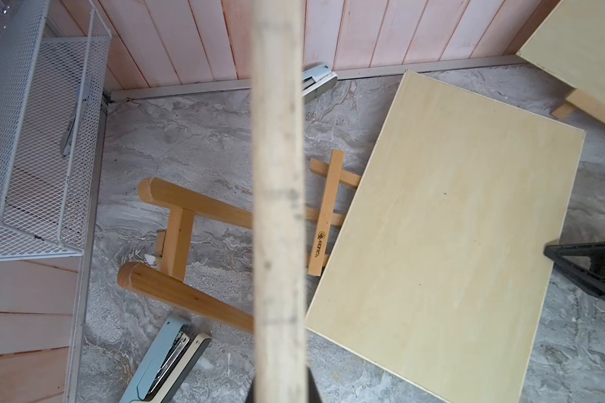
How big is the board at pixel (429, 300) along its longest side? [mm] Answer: 440
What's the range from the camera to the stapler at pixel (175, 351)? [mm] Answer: 395
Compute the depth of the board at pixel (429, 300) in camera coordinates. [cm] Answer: 38.3
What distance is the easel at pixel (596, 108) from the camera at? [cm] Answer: 45.7
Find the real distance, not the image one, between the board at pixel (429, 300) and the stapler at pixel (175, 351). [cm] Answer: 36.2
